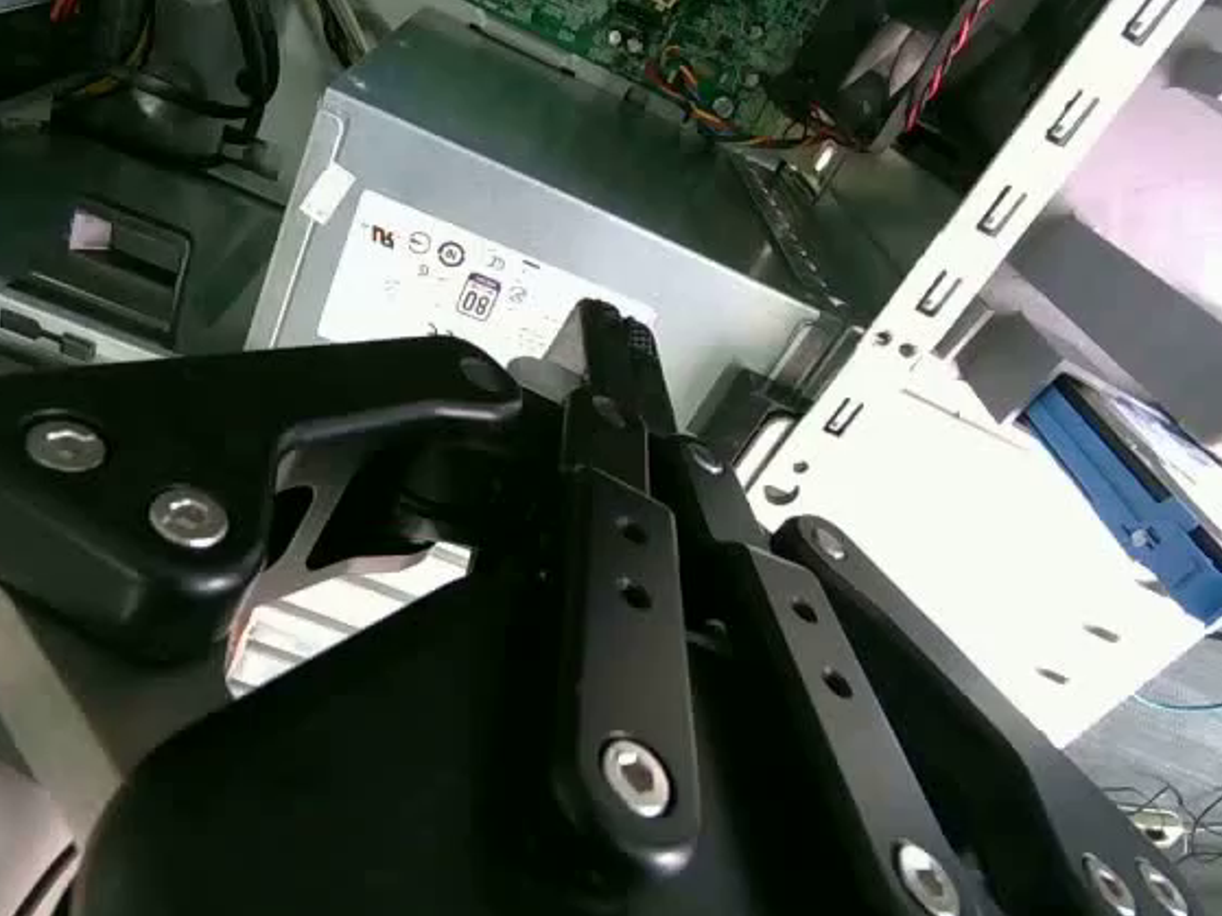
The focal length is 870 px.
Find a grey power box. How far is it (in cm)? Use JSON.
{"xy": [479, 191], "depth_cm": 20.5}
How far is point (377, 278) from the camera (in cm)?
21.7
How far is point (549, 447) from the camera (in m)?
0.116
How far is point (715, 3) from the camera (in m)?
0.307
